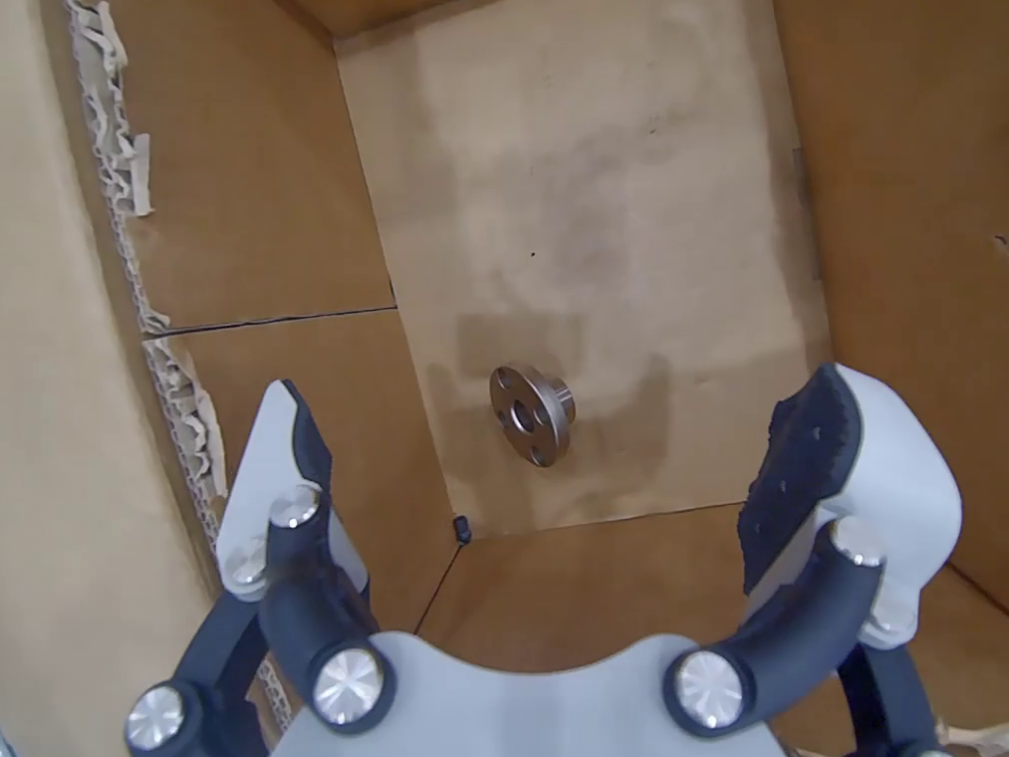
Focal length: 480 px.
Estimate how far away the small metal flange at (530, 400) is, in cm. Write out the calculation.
True size ≈ 5.0 cm
Opposite edges: (514, 365), (559, 459)
Size in the image = sqrt((559 - 514)^2 + (459 - 365)^2) = 104 px
Depth = focal length * true size / size in the image = 480 * 5.0 / 104 = 23.1 cm
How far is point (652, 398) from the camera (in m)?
0.256
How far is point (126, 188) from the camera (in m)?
0.115
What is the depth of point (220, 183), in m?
0.147
